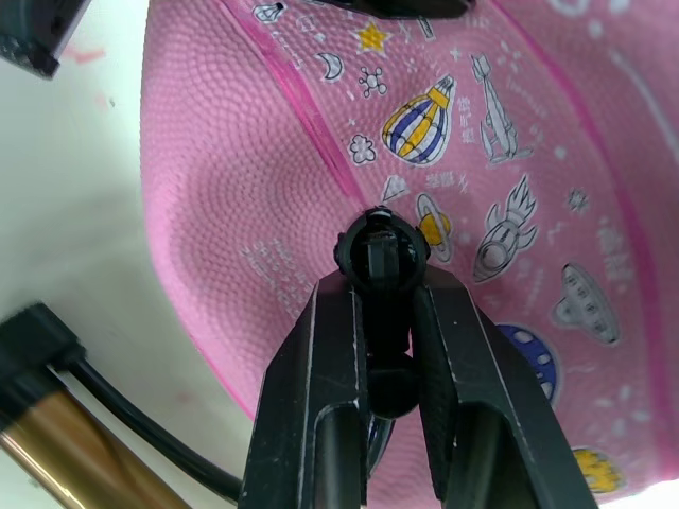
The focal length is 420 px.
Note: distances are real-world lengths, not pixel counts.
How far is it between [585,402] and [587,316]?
0.017 meters

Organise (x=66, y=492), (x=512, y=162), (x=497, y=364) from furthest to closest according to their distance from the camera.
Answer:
(x=66, y=492), (x=512, y=162), (x=497, y=364)

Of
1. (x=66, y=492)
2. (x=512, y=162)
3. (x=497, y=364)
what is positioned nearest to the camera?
(x=497, y=364)

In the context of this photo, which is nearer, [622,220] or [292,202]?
[622,220]

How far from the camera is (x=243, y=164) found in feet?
0.353

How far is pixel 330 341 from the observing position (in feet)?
0.224

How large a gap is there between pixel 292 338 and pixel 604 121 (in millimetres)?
65

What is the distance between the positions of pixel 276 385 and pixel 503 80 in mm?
74

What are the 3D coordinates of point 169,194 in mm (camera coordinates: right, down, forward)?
(-45, -15, 111)

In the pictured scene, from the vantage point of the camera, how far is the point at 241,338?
11.2cm

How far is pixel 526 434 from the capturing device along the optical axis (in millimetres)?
56

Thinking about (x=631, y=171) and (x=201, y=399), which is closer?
(x=631, y=171)

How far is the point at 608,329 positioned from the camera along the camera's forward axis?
0.269 ft

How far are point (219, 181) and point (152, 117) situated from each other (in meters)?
0.025

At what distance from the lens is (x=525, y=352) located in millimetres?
93

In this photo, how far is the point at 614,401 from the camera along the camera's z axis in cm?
8.1

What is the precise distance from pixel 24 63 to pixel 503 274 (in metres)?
0.119

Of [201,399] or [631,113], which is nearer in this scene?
[631,113]

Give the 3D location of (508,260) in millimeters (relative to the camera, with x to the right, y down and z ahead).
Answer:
(39, 2, 95)

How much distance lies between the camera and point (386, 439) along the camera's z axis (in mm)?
95

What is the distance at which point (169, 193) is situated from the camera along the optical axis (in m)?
0.111

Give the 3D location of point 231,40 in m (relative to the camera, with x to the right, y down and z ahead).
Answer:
(-0.027, -0.052, 0.103)

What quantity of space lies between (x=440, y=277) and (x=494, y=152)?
0.100 feet
